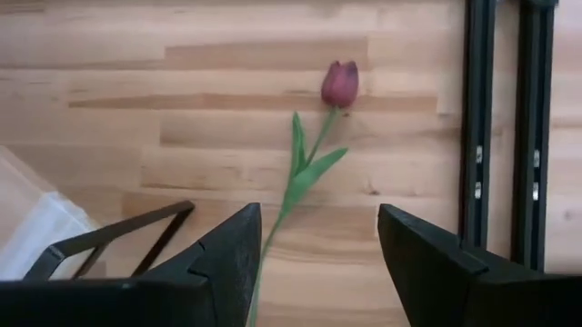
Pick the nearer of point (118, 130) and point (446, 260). point (446, 260)
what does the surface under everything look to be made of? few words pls Light-coloured wood strips
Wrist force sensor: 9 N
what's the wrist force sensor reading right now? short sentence The wrist force sensor reads 9 N.
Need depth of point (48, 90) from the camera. 344mm
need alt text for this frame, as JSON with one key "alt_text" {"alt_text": "A dark red tulip with green leaves lying on a wooden surface, with black gripper jaws at the bottom of the view"}
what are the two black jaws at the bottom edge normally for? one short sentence They close around objects to grip and hold them.
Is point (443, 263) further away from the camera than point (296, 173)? no
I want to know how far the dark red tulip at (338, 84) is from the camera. 290mm
